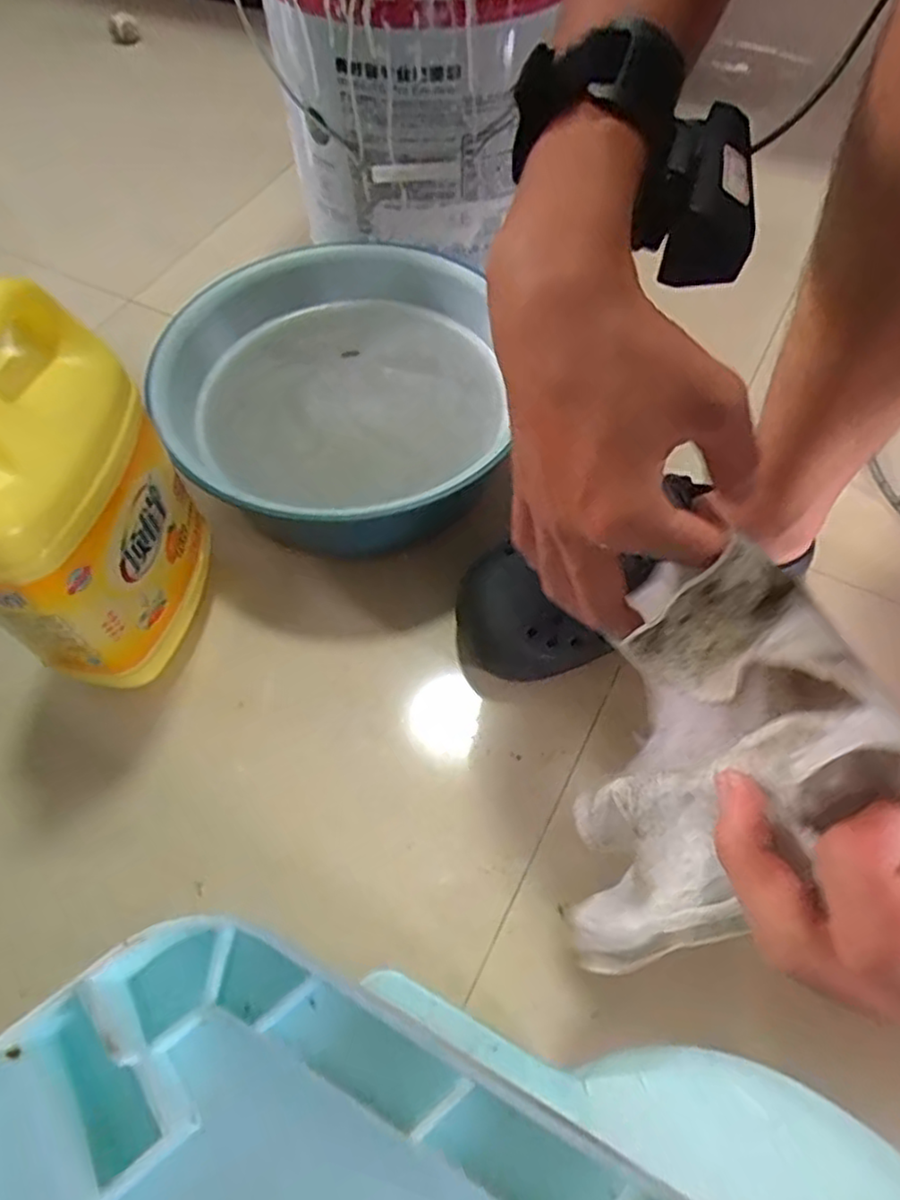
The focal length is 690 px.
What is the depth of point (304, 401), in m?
0.509
